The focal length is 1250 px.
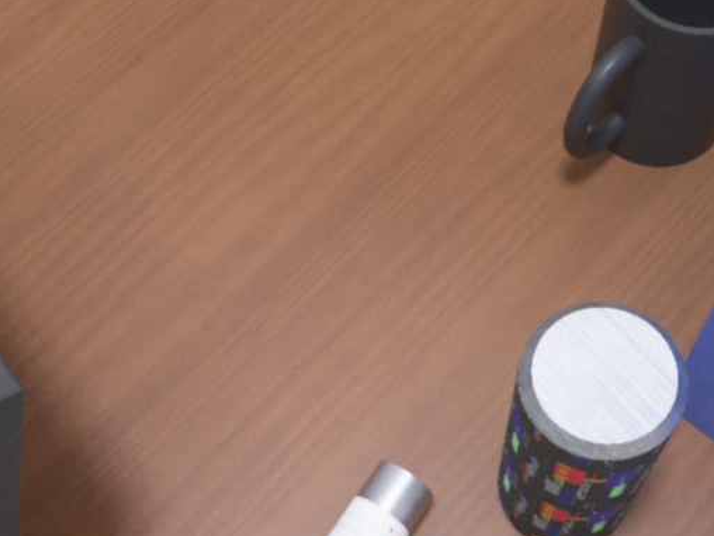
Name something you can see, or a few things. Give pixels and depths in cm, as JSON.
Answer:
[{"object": "mug", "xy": [666, 59], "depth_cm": 49.9}, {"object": "can", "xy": [588, 422], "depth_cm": 38.4}, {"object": "battery", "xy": [371, 531], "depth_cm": 48.2}]

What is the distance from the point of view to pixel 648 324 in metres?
0.396

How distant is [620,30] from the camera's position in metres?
0.507

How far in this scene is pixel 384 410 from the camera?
1.737 feet

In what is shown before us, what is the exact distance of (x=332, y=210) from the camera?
0.571m

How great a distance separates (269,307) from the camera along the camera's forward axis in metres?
0.552

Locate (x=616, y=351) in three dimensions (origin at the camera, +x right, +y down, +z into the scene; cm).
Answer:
(8.1, 2.6, 39.3)

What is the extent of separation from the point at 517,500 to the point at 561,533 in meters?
0.022

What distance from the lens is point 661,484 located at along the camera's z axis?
1.673 ft

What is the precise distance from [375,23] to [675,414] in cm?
29.5

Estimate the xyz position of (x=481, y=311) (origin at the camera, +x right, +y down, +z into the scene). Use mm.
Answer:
(54, 19, 546)

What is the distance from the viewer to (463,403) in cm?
52.9

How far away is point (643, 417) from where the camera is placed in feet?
1.258
